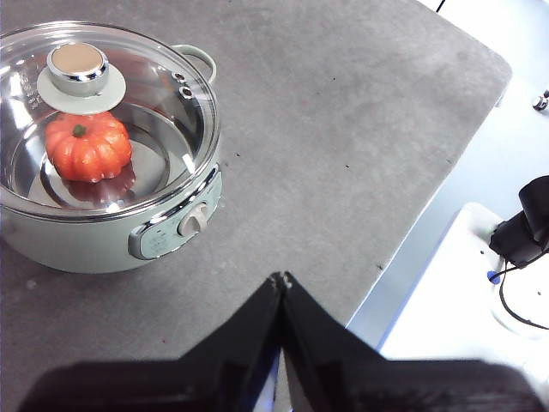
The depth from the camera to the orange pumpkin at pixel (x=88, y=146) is 0.382 metres.
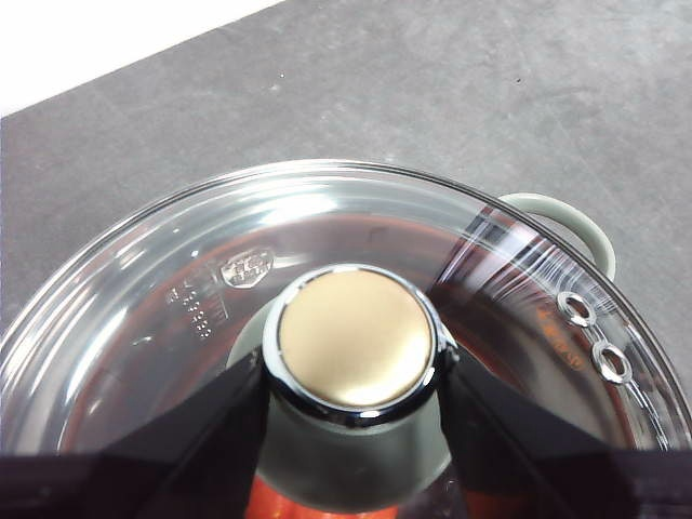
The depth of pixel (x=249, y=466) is 0.108 metres.
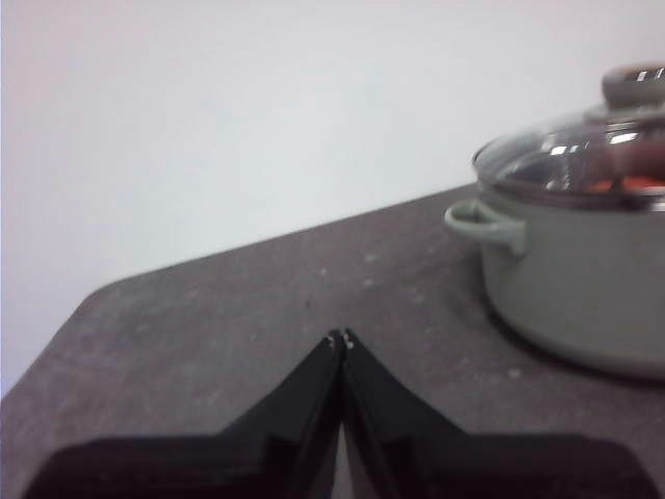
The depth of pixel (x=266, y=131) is 0.750 metres.
